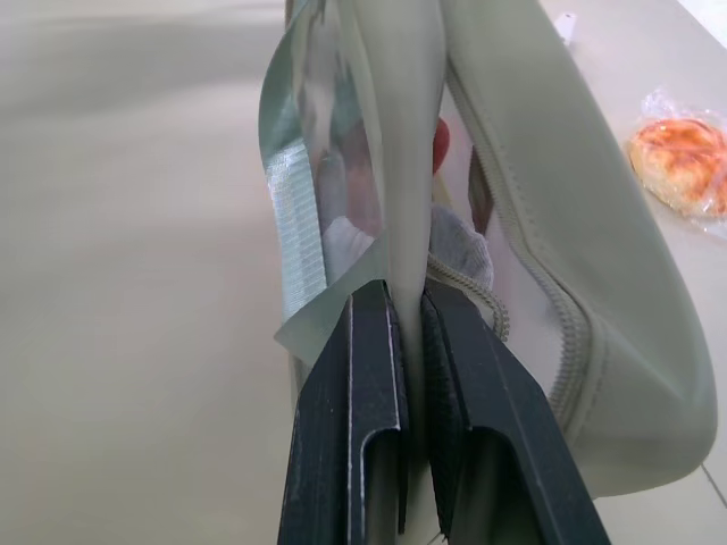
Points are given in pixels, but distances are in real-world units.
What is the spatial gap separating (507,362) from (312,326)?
60mm

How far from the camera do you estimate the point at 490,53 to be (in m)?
0.112

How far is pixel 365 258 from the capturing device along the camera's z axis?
97 millimetres

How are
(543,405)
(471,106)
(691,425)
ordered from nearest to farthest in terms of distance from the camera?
(543,405)
(691,425)
(471,106)

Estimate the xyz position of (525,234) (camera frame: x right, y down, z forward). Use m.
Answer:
(0.037, -0.008, 0.100)

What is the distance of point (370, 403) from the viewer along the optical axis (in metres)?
0.060

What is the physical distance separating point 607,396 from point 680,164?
35.9cm

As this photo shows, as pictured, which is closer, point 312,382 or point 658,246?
point 312,382

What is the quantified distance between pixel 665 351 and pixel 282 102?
165 mm

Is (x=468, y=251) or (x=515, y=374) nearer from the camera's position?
(x=515, y=374)

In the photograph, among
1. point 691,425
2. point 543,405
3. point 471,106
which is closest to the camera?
point 543,405

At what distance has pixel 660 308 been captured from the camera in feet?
0.302

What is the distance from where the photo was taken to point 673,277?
0.098 m

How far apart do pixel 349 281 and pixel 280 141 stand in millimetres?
119

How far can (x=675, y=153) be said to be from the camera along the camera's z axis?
1.164 feet

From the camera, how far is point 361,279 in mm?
96

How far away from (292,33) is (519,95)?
0.105 metres

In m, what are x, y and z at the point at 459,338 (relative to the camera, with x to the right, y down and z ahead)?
(0.015, 0.010, 0.068)

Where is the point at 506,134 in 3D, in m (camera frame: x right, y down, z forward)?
(0.036, -0.033, 0.108)

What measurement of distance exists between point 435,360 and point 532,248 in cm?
4.5

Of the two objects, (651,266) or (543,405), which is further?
(651,266)

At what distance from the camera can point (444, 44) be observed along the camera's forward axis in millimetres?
110

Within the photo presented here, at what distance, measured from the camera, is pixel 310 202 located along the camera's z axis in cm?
17.8
